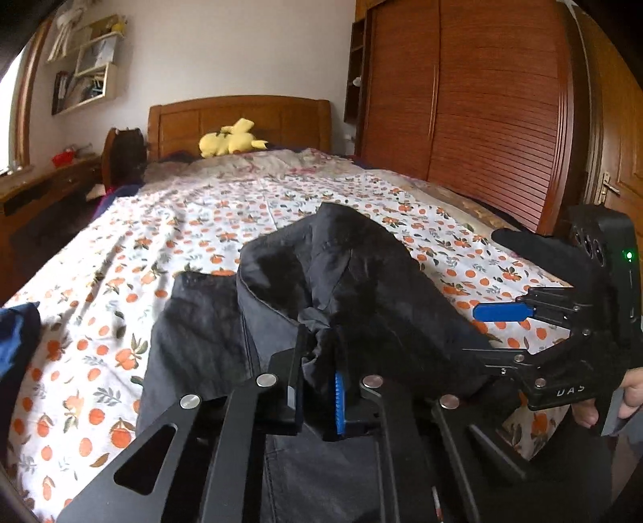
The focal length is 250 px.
* **the yellow plush toy at x=229, y=139 range from camera:** 144.7 centimetres
* **the brown slatted wardrobe at x=482, y=121 camera distance:** 74.9 centimetres
* **distance from camera to the spot at pixel x=161, y=188:** 94.4 centimetres
* **the spot at pixel x=392, y=408 distance from viewpoint:** 6.3 centimetres
* **the spot at pixel x=512, y=231/the wooden headboard at x=239, y=112 farther from lens:** the wooden headboard at x=239, y=112
* **the spot at pixel x=190, y=334 observed depth:** 20.0 centimetres
* **the spot at pixel x=299, y=120 z distance from camera:** 172.8 centimetres
* **far object the spot at pixel x=354, y=195 vs the spot at pixel x=153, y=160:** the spot at pixel x=153, y=160
